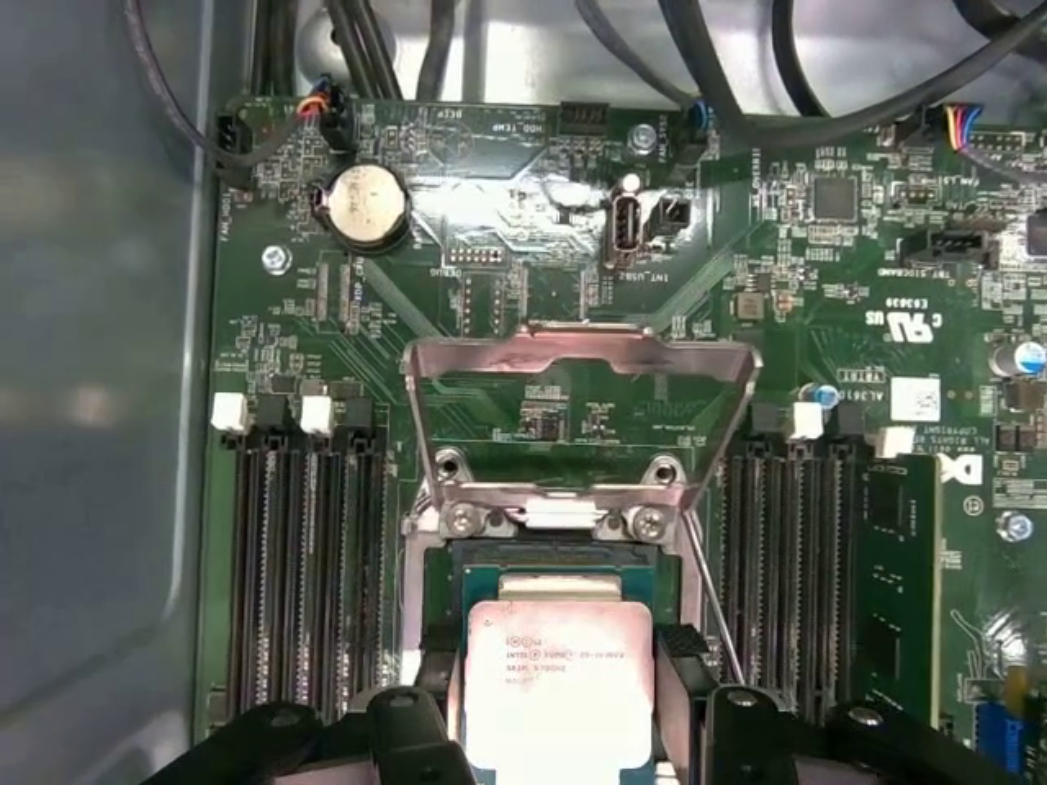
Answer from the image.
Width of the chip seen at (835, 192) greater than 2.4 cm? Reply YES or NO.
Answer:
NO
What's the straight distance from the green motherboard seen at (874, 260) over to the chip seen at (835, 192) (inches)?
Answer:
Roughly 0.8 in.
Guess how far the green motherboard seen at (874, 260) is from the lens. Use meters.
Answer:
About 0.172 m from the camera.
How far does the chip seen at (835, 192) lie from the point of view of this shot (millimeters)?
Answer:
Somewhere near 172 mm.
